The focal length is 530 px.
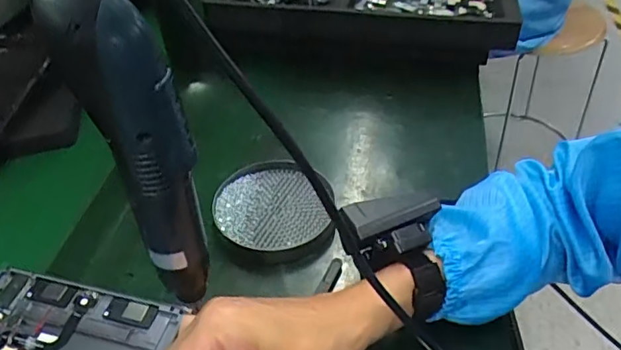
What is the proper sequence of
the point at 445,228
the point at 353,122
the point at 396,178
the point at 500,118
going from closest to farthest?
1. the point at 445,228
2. the point at 396,178
3. the point at 353,122
4. the point at 500,118

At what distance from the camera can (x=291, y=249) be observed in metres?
0.461

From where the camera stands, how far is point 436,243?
368 mm

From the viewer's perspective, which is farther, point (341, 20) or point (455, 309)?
point (341, 20)

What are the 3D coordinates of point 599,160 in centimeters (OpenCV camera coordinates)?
(19.2, -0.9, 35.0)

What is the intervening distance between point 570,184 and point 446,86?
1.121 feet

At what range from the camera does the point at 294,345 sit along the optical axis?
0.295 meters

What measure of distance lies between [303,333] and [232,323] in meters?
0.041

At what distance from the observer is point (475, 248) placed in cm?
35.4

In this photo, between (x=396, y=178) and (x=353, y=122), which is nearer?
(x=396, y=178)

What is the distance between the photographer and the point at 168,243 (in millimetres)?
280

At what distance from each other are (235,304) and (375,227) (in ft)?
0.340

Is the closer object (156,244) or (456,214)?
(156,244)

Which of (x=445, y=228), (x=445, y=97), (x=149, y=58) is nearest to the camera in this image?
(x=149, y=58)

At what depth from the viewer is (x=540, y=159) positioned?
2126 millimetres

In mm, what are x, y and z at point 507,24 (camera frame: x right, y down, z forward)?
(223, -170, 597)

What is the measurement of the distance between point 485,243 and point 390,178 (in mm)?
193

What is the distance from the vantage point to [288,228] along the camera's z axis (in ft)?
1.590

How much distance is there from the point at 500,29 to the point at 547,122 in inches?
64.93

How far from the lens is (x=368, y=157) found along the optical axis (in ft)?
1.841

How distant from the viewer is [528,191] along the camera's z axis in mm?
381

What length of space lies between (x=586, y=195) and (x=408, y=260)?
0.136 metres

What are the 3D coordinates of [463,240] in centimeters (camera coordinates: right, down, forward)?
(10.5, 4.5, 36.1)
